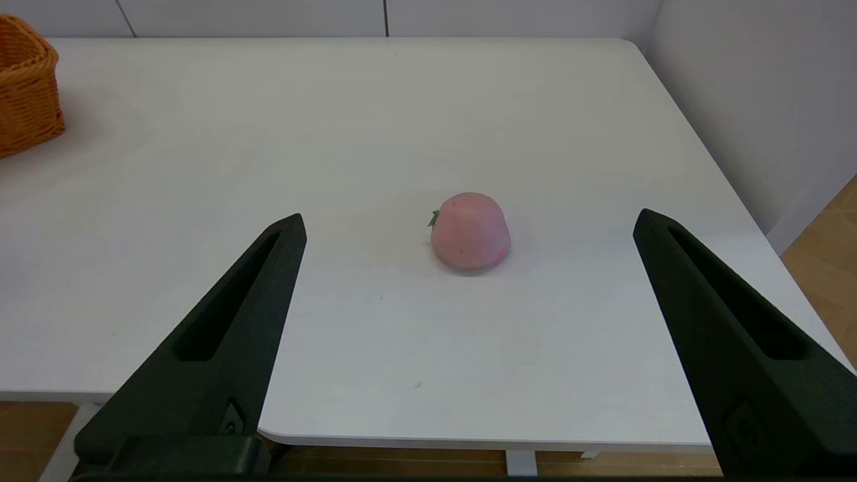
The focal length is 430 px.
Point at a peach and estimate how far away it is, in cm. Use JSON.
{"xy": [469, 231], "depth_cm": 31.6}
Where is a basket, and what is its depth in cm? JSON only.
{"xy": [27, 87], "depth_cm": 42.5}
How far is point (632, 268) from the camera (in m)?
0.337
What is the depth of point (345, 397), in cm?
26.8
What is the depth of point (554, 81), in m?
0.558
